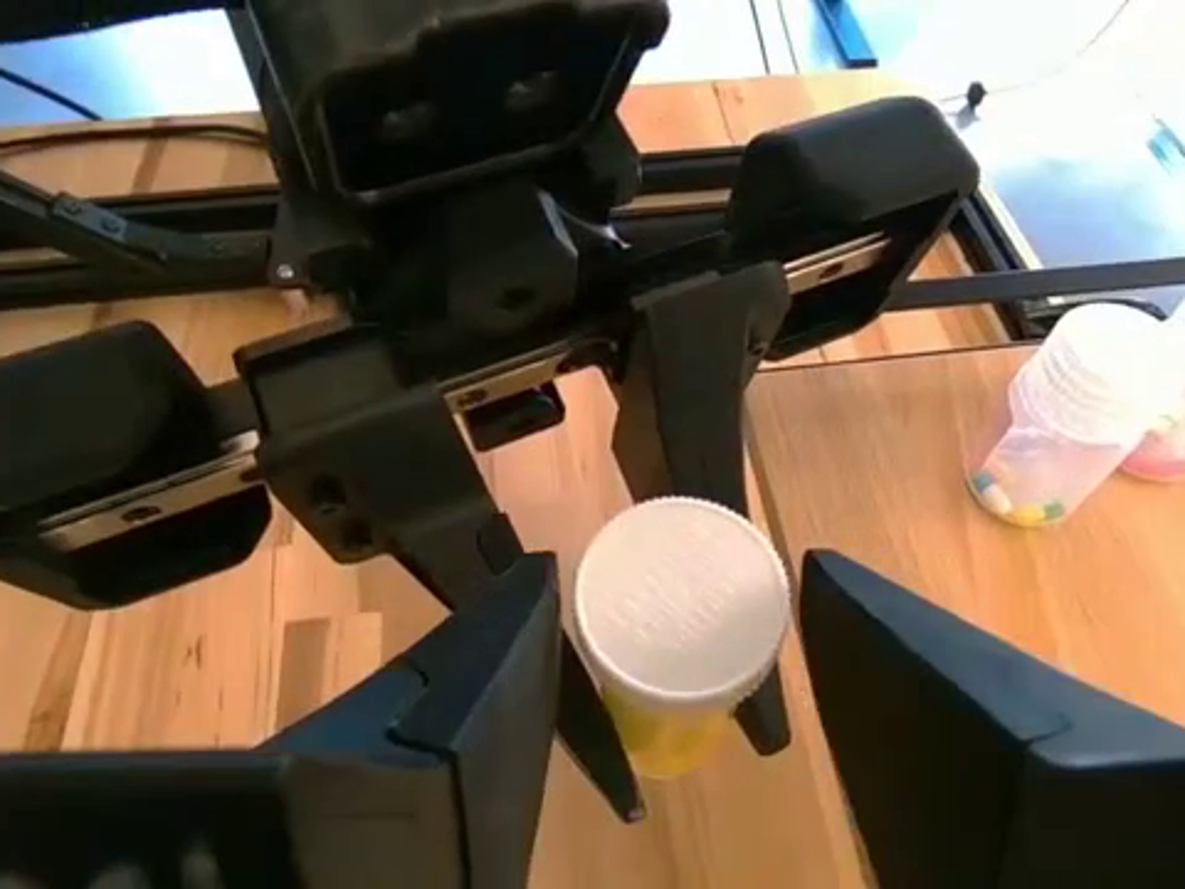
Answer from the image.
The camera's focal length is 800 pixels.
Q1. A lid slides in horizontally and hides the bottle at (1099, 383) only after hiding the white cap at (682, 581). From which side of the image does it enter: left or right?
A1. left

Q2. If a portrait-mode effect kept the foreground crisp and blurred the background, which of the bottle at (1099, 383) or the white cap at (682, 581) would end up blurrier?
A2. the bottle

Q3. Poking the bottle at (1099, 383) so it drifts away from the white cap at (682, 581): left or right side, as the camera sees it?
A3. left

